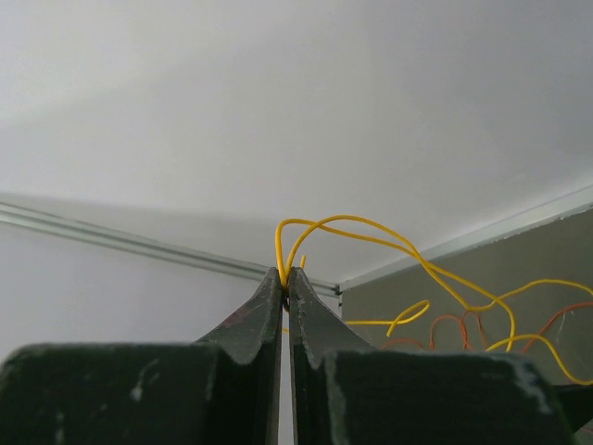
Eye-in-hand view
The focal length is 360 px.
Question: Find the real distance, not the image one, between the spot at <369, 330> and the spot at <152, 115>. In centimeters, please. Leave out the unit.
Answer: 58.6

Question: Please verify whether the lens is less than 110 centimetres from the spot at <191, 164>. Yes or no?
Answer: yes

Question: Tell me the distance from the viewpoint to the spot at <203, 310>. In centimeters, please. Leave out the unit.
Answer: 79.3

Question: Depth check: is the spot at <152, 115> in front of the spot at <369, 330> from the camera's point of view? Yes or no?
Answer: yes

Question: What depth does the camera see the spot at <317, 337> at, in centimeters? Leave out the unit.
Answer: 7.9

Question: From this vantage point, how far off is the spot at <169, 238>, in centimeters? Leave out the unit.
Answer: 76.5

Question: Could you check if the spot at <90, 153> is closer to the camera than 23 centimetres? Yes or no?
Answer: no

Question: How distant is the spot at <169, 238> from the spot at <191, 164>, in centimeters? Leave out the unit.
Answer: 30.5

